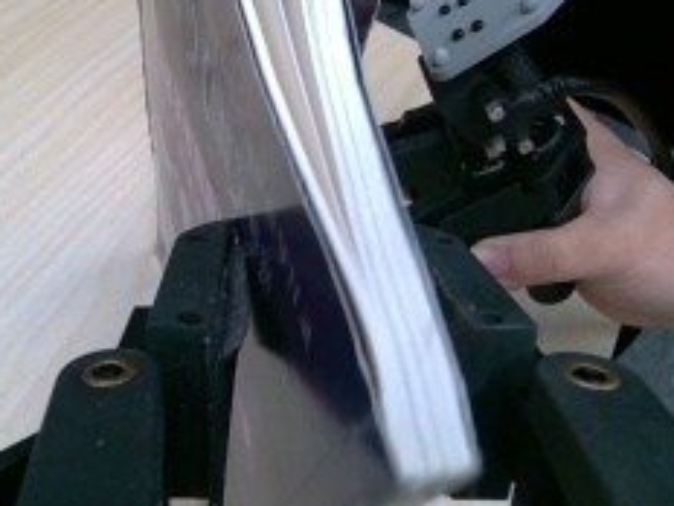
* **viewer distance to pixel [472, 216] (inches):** 10.0
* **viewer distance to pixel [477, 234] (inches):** 10.2
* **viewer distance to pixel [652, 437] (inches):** 2.6
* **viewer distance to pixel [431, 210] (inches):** 10.3
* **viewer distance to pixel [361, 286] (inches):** 2.6
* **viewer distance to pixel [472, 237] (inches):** 10.2
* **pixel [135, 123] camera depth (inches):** 15.6
